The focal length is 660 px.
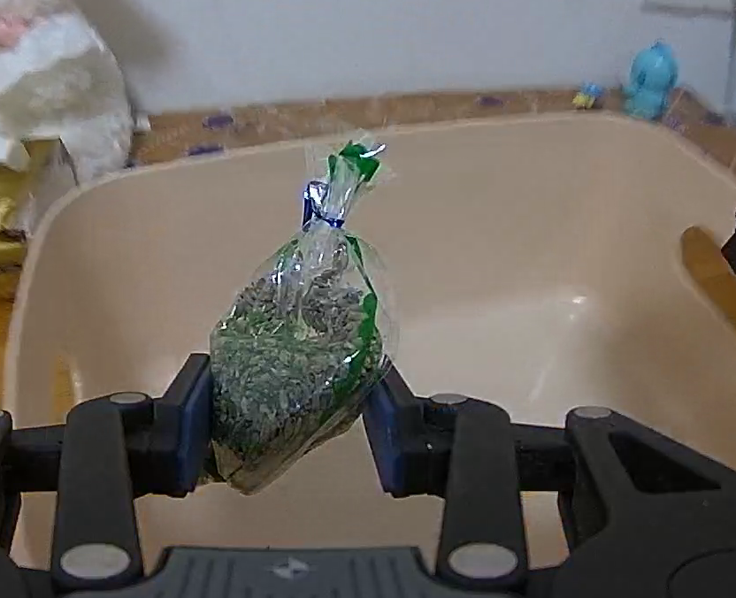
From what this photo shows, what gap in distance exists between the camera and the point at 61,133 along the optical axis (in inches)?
16.04

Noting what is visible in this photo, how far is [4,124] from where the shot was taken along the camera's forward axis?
38.8 cm

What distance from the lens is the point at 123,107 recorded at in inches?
18.73

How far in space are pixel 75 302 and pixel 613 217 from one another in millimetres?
279

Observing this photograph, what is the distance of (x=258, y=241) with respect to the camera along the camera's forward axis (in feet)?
0.998

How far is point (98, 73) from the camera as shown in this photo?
422mm

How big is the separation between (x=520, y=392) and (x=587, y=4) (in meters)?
0.441

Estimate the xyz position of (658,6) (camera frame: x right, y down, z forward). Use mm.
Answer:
(319, -297, 607)

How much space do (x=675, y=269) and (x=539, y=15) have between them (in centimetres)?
36.6

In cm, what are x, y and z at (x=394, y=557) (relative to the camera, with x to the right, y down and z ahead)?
(0.3, 2.7, 6.6)

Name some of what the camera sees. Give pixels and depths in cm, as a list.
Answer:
- tub (466, 183): 32.4 cm
- herb bag (298, 368): 13.3 cm

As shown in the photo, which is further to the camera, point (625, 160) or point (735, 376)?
point (625, 160)

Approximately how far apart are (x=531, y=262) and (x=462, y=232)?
0.173ft

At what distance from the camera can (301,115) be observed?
56.4 cm

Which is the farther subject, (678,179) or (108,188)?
(678,179)

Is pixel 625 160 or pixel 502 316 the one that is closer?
pixel 625 160

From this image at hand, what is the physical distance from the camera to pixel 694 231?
1.026 feet

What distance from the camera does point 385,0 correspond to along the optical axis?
21.29 inches
